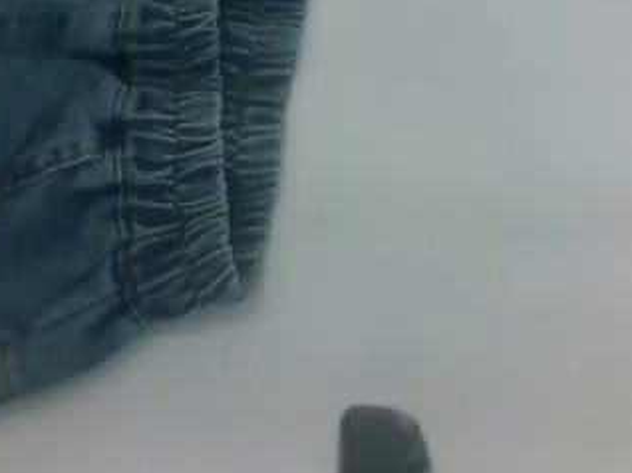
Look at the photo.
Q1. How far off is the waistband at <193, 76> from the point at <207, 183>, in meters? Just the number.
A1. 0.06

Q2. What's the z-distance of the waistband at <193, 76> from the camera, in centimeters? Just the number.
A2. 48

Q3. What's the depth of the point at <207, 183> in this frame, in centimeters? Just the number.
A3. 45

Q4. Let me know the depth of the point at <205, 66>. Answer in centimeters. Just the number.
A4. 49

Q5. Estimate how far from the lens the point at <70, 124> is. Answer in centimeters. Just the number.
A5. 47

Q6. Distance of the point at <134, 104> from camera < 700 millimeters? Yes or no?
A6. yes

